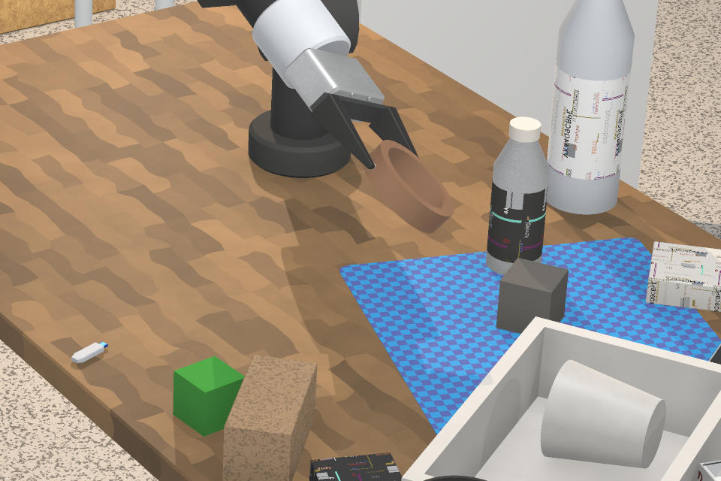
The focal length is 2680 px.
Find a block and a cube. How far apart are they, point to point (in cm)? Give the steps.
Block: pixel (531, 294), depth ≈ 249.7 cm
Cube: pixel (205, 394), depth ≈ 231.3 cm
Difference across the image ≈ 30.4 cm
Depth difference = 249.7 - 231.3 = 18.4 cm
Distance = √(difference across the image² + depth difference²) = √(30.4² + 18.4²) = 35.5 cm
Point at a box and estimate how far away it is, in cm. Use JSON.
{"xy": [269, 420], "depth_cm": 225.5}
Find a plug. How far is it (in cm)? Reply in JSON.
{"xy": [88, 352], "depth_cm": 243.9}
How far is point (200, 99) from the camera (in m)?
2.945
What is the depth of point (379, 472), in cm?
224.7
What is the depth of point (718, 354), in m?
2.487
